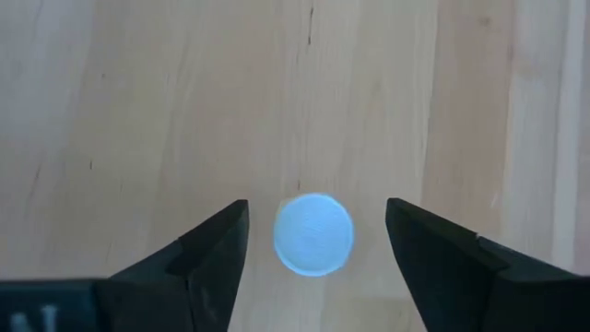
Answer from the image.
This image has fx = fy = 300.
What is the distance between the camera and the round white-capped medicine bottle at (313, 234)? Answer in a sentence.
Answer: The round white-capped medicine bottle at (313, 234) is at a depth of 9.5 centimeters.
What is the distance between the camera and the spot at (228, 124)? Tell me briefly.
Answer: The spot at (228, 124) is at a depth of 15.6 centimeters.
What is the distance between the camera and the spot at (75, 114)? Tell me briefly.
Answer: The spot at (75, 114) is at a depth of 15.0 centimeters.
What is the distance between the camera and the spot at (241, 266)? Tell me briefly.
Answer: The spot at (241, 266) is at a depth of 9.5 centimeters.
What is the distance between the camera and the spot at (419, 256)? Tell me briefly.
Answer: The spot at (419, 256) is at a depth of 8.6 centimeters.
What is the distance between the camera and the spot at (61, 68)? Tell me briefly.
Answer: The spot at (61, 68) is at a depth of 15.2 centimeters.
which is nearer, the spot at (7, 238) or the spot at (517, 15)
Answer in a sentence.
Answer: Comparing the spot at (7, 238) with the spot at (517, 15), the nearer to the camera is the spot at (7, 238).
